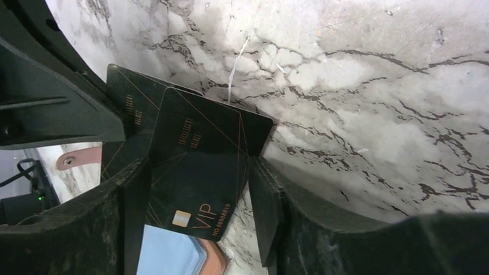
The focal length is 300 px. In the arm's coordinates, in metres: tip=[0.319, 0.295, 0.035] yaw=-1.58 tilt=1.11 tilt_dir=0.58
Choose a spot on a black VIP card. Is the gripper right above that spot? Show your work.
Black VIP card: pixel (209, 134)
Going straight down, the gripper lands at: (204, 161)
Offset right in the image ~ 0.004 m
Offset up in the image ~ 0.014 m
Image right, in the arm's axes = (cos(yaw), sin(yaw)) = (cos(-1.58), sin(-1.58)) = (-0.009, -1.000)
Image up, in the arm's axes = (-sin(yaw), cos(yaw)) = (1.000, -0.009)
Move = offset right * image right + offset up * image up = 0.004 * (-0.009, -1.000) + 0.014 * (1.000, -0.009) = (0.014, -0.004) m
New position = tip + move = (0.319, 0.295) + (0.014, -0.004) = (0.333, 0.291) m
Distance to move = sqrt(0.014**2 + (-0.004)**2) = 0.015 m
Lined up (within 0.02 m)? 0.015 < 0.02, so yes
